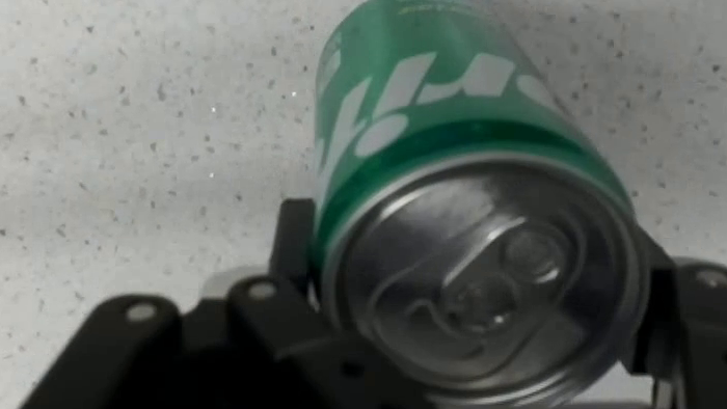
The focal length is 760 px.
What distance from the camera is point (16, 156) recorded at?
0.843ft

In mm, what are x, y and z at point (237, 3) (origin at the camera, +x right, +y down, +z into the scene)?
(-40, -64, 236)

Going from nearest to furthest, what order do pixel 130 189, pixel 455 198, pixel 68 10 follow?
1. pixel 455 198
2. pixel 68 10
3. pixel 130 189

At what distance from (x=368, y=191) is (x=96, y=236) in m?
0.172

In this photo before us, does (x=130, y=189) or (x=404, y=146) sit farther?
(x=130, y=189)

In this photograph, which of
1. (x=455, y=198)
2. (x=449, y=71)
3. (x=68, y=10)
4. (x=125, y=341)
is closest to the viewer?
(x=125, y=341)

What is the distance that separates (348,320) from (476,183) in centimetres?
3.5

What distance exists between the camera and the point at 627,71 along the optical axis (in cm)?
25.4

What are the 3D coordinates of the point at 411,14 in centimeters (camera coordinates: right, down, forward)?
(1.2, -4.8, 19.0)

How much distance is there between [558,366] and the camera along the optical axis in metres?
0.148

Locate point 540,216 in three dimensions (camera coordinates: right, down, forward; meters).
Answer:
(0.031, 0.002, 0.135)

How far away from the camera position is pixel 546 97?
152 mm

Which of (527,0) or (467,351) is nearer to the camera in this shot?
(467,351)

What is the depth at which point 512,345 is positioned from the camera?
14.7cm

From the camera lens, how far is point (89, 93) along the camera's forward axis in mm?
248

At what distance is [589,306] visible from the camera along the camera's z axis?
5.63 inches

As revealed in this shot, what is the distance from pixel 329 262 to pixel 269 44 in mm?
126

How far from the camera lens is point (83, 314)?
0.290m

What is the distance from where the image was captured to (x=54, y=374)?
0.328 ft

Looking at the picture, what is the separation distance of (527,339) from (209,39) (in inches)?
5.79

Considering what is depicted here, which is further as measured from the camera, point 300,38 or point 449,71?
point 300,38

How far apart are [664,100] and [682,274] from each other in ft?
0.473

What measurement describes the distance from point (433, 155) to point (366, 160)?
1.3 cm
